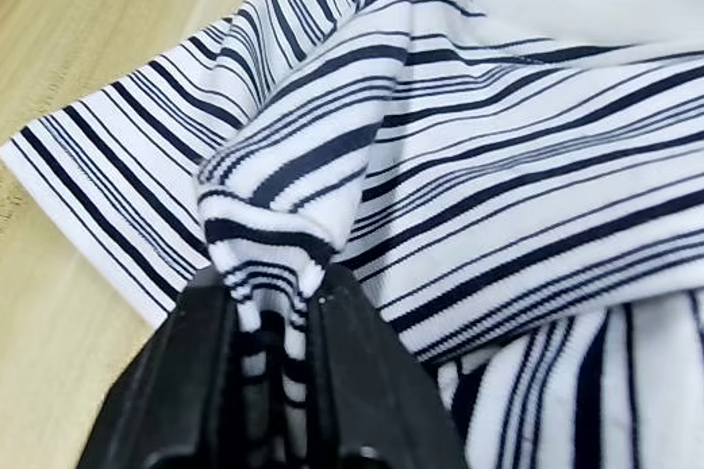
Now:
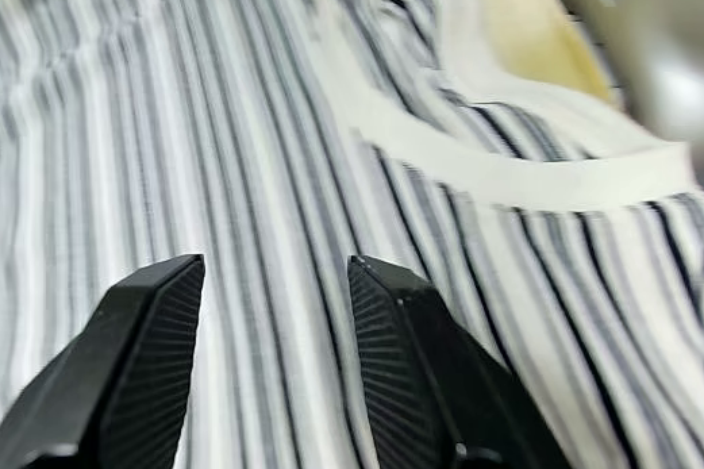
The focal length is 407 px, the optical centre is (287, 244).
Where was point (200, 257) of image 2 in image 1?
moved
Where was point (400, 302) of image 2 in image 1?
on the gripper
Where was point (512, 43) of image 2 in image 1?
out of view
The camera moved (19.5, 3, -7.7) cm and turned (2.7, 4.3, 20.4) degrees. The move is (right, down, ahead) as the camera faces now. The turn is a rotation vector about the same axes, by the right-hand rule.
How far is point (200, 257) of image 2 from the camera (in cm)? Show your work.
Same point in image 1: it moved, so can't triangulate
Estimated depth ≈ 9.8 cm
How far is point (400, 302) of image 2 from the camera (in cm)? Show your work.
Same point in image 1: it moves with the camera, so can't triangulate
Estimated depth ≈ 7.0 cm
